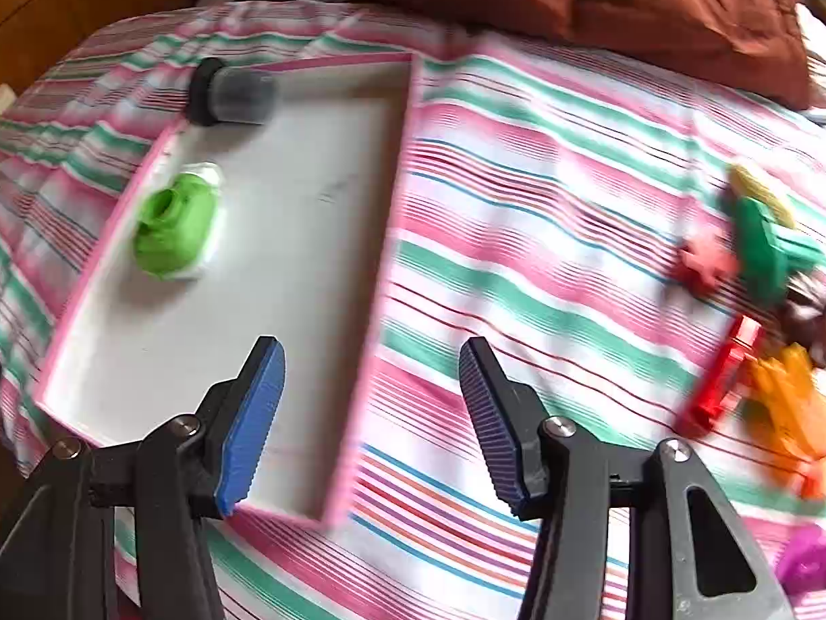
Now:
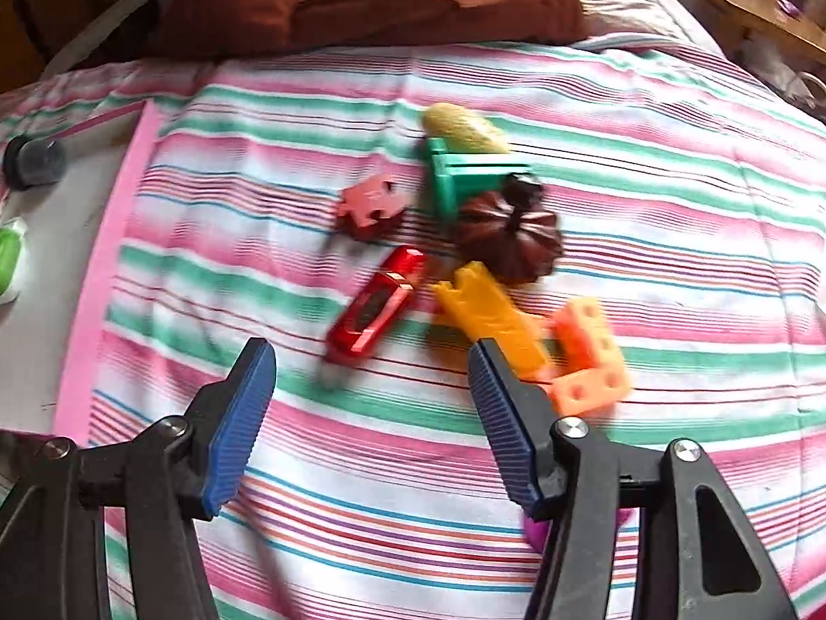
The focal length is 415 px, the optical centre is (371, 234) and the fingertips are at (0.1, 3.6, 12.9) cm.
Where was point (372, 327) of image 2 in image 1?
[726, 401]
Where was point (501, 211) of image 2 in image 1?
[816, 297]
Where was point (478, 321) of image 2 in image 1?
[797, 404]
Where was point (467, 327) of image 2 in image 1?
[780, 406]
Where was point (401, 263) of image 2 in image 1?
[746, 335]
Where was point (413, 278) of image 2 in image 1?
[750, 352]
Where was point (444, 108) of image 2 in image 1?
[746, 164]
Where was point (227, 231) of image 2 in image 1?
[554, 254]
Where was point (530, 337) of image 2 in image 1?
[825, 423]
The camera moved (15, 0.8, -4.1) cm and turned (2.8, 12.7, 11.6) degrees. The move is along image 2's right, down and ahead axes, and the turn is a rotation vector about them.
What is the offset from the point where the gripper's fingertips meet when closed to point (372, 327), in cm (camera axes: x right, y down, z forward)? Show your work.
Match in image 1: (726, 401)
Lens distortion: too large to triangulate
Depth ≈ 20.5 cm
Right of the camera = (x - centre x) · depth / focal length = (372 - 371) · 20.5 / 415 = 0.0 cm
Down from the camera = (y - centre y) · depth / focal length = (327 - 234) · 20.5 / 415 = 4.6 cm
From the fingertips = (right, down, depth) - fingertips = (0.0, 4.6, 20.5) - (0.1, 3.6, 12.9) = (-0.1, 1.0, 7.6) cm
If I closed now, would that point be between the fingertips? no
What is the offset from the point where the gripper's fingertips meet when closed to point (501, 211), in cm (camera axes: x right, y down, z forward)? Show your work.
Match in image 1: (816, 297)
Lens distortion: too large to triangulate
Depth ≈ 22.1 cm
Right of the camera ≈ 7.2 cm
Down from the camera ≈ -1.3 cm
From the fingertips = (right, down, depth) - fingertips = (7.2, -1.3, 22.1) - (0.1, 3.6, 12.9) = (7.1, -4.9, 9.2) cm
If I closed now, would that point be between the fingertips? no
